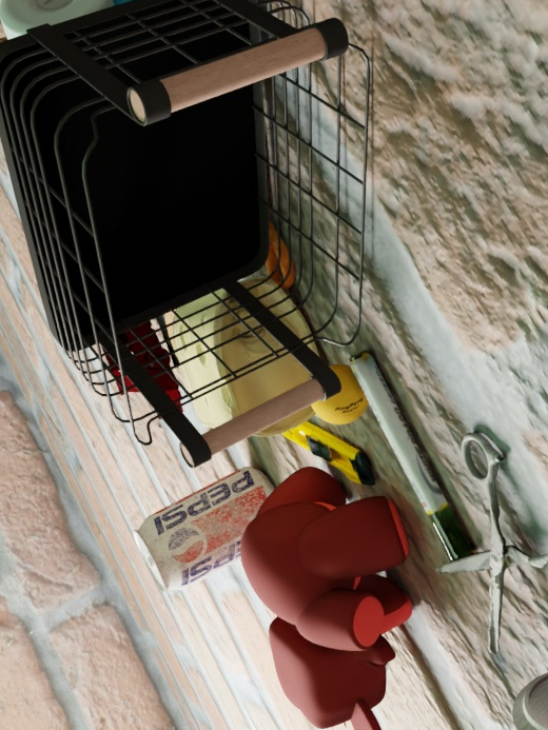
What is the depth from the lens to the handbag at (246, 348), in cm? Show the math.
Opposite edges: (216, 290), (278, 434)
Physical span parallel to the image plane ~ 11.8 cm
Span in the image = sqrt((278 - 216)**2 + (434 - 290)**2) = 157 px
Focal length ~ 970 px
Depth = focal length * physical span / span in the image = 970 * 11.8 / 157 = 72.9 cm
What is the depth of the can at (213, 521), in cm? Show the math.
Opposite edges: (146, 556), (272, 490)
Physical span parallel to the image plane ~ 13.9 cm
Span in the image = sqrt((272 - 146)**2 + (556 - 490)**2) = 142 px
Depth = focal length * physical span / span in the image = 970 * 13.9 / 142 = 95.0 cm
